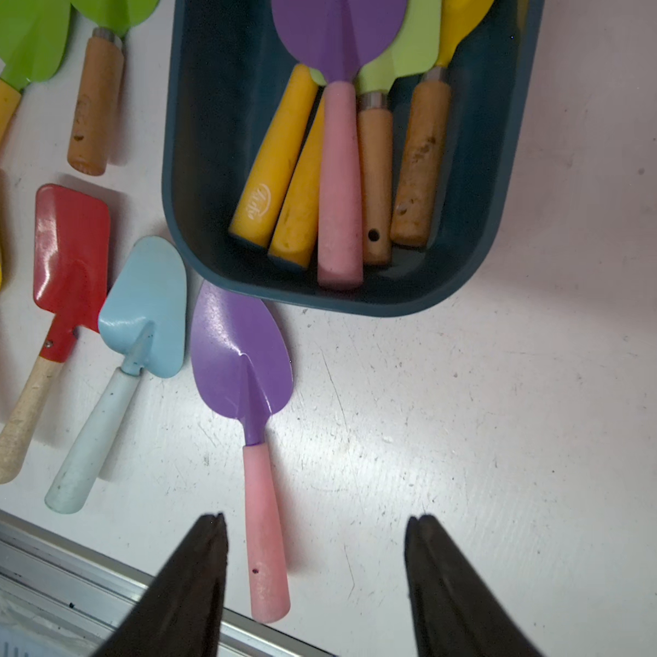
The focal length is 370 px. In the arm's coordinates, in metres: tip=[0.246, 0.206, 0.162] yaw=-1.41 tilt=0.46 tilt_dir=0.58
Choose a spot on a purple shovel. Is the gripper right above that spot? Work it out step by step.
Purple shovel: at (241, 361)
Where the gripper would land: (372, 398)
Offset right in the picture ≈ -0.091 m
Offset up in the picture ≈ 0.020 m
Picture right, in the arm's axes = (cos(yaw), sin(yaw)) = (cos(-1.41), sin(-1.41)) = (0.160, -0.987)
Picture up, in the arm's axes = (-sin(yaw), cos(yaw)) = (0.987, 0.160)
Move = offset right × picture right + offset up × picture up = -0.091 × (0.160, -0.987) + 0.020 × (0.987, 0.160) = (0.005, 0.093) m
New position = tip + move = (0.246, 0.206) + (0.005, 0.093) = (0.251, 0.299) m
Length of the move = √(0.005² + 0.093²) = 0.093 m
Lined up (within 0.02 m)? 0.093 ≥ 0.02, so no
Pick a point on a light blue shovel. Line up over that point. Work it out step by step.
Light blue shovel: at (142, 313)
Where the gripper would land: (372, 398)
Offset right in the picture ≈ -0.165 m
Offset up in the picture ≈ 0.051 m
Picture right, in the arm's axes = (cos(yaw), sin(yaw)) = (cos(-1.41), sin(-1.41)) = (0.160, -0.987)
Picture up, in the arm's axes = (-sin(yaw), cos(yaw)) = (0.987, 0.160)
Move = offset right × picture right + offset up × picture up = -0.165 × (0.160, -0.987) + 0.051 × (0.987, 0.160) = (0.024, 0.171) m
New position = tip + move = (0.246, 0.206) + (0.024, 0.171) = (0.270, 0.377) m
Length of the move = √(0.024² + 0.171²) = 0.173 m
Lined up before the move (within 0.02 m)? 0.173 ≥ 0.02, so no
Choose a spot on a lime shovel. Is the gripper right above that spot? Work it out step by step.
Lime shovel: at (26, 26)
Where the gripper would land: (372, 398)
Offset right in the picture ≈ -0.249 m
Offset up in the picture ≈ 0.243 m
Picture right, in the arm's axes = (cos(yaw), sin(yaw)) = (cos(-1.41), sin(-1.41)) = (0.160, -0.987)
Picture up, in the arm's axes = (-sin(yaw), cos(yaw)) = (0.987, 0.160)
Move = offset right × picture right + offset up × picture up = -0.249 × (0.160, -0.987) + 0.243 × (0.987, 0.160) = (0.200, 0.285) m
New position = tip + move = (0.246, 0.206) + (0.200, 0.285) = (0.446, 0.491) m
Length of the move = √(0.200² + 0.285²) = 0.348 m
Lined up (within 0.02 m)? 0.348 ≥ 0.02, so no
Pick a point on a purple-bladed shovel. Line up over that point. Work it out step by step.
Purple-bladed shovel: at (336, 35)
Where the gripper would land: (372, 398)
Offset right in the picture ≈ -0.019 m
Offset up in the picture ≈ 0.191 m
Picture right, in the arm's axes = (cos(yaw), sin(yaw)) = (cos(-1.41), sin(-1.41)) = (0.160, -0.987)
Picture up, in the arm's axes = (-sin(yaw), cos(yaw)) = (0.987, 0.160)
Move = offset right × picture right + offset up × picture up = -0.019 × (0.160, -0.987) + 0.191 × (0.987, 0.160) = (0.185, 0.049) m
New position = tip + move = (0.246, 0.206) + (0.185, 0.049) = (0.431, 0.255) m
Length of the move = √(0.185² + 0.049²) = 0.191 m
Lined up before the move (within 0.02 m)? 0.191 ≥ 0.02, so no
